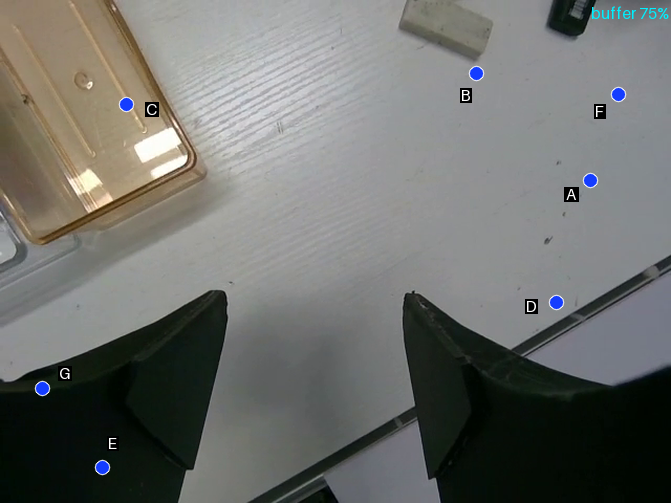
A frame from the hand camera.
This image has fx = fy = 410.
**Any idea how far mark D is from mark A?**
0.087 m

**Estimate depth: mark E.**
0.072 m

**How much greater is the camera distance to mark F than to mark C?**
0.046 m

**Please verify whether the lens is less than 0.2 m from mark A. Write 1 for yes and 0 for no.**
0

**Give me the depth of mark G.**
0.061 m

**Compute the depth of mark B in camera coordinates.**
0.262 m

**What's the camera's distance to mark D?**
0.287 m

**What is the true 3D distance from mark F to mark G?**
0.349 m

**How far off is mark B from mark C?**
0.214 m

